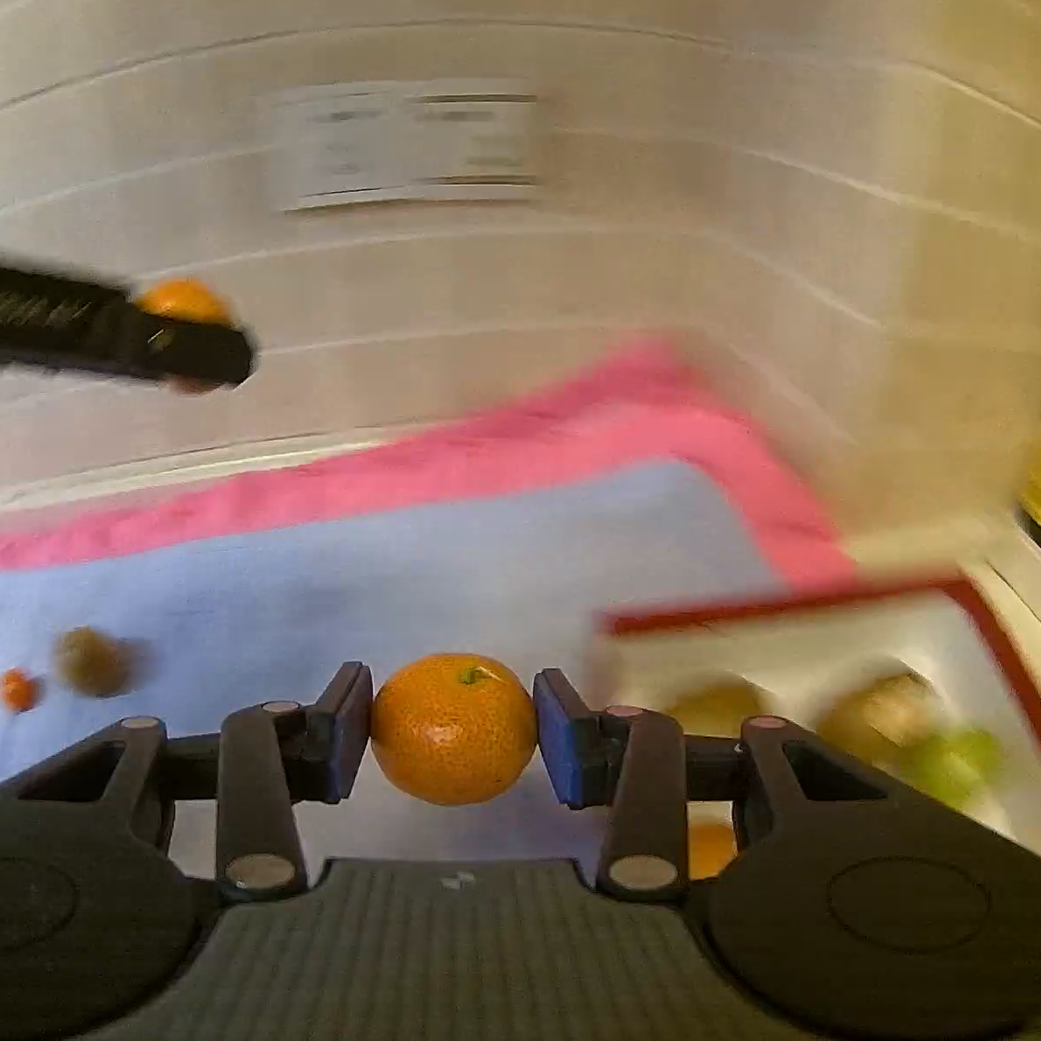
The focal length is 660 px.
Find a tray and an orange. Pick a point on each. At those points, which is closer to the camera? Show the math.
Tray: pixel (788, 610), depth ≈ 29.8 cm
Orange: pixel (453, 729), depth ≈ 11.8 cm
Depths: 11.8 < 29.8
Closer: orange
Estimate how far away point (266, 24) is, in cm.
30.8
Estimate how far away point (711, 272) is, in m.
0.458
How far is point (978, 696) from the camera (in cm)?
26.0
